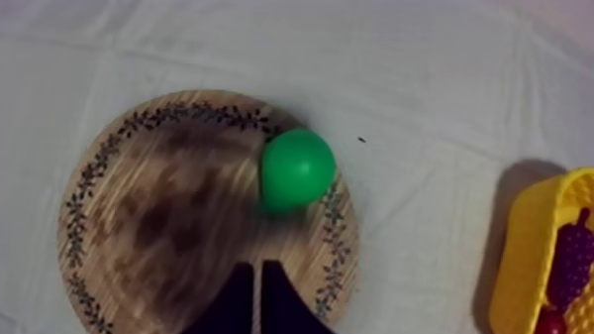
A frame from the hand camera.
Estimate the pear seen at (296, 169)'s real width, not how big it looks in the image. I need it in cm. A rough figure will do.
6 cm
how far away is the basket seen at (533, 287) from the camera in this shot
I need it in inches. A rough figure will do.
11 in
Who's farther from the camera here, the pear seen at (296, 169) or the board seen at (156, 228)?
the board
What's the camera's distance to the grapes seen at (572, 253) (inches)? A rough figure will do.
13 in
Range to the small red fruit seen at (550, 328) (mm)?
344 mm
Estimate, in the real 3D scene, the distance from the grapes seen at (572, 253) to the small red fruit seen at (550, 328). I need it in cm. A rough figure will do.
9 cm
